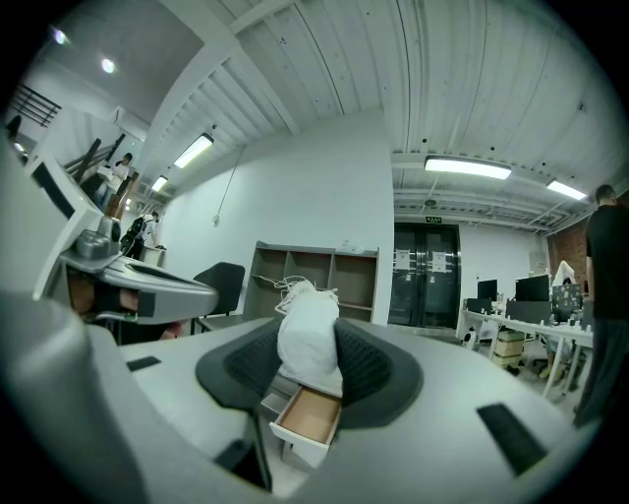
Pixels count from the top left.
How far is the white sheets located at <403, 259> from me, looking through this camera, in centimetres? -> I'd say 311.4cm.
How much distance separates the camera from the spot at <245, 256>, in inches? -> It's 52.2in away.
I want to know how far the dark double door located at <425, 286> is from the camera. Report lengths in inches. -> I'd estimate 109.3in.
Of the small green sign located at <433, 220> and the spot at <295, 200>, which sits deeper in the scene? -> The small green sign located at <433, 220> is deeper.
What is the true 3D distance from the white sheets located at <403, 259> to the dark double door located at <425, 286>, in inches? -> 31.3in
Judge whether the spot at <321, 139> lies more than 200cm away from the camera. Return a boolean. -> False
